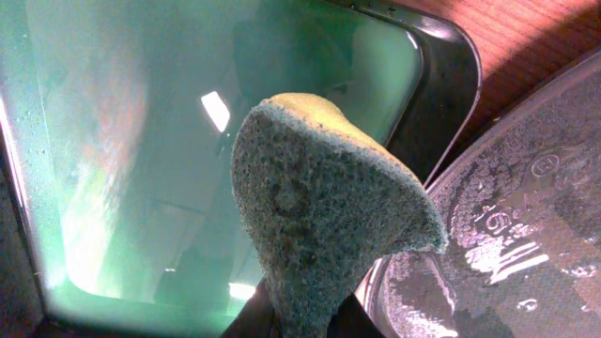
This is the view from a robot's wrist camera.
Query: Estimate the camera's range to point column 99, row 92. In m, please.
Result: 0.135 m
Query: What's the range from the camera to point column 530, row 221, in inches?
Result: 7.4 in
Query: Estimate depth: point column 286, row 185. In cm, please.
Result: 6.8 cm
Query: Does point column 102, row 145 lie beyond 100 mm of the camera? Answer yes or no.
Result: Yes
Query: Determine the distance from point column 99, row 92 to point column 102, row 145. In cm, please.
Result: 2.8 cm
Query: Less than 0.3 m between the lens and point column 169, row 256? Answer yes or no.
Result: Yes
